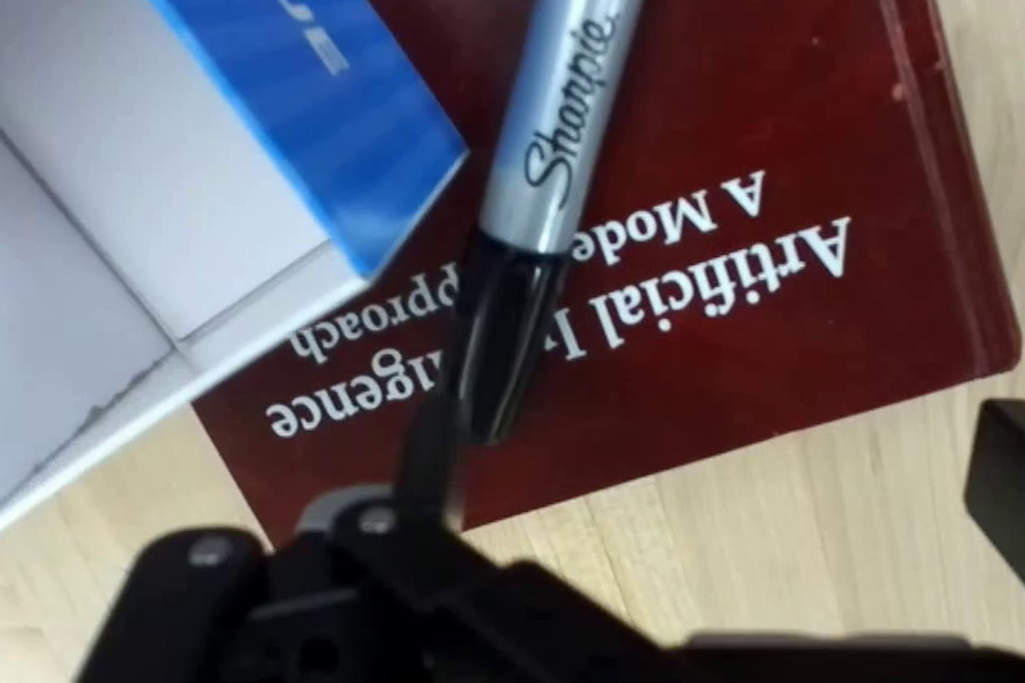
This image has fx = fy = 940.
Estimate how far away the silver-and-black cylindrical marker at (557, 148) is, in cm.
19.2
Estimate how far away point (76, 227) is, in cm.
22.9
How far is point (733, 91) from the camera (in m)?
0.20
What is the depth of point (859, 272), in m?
0.21
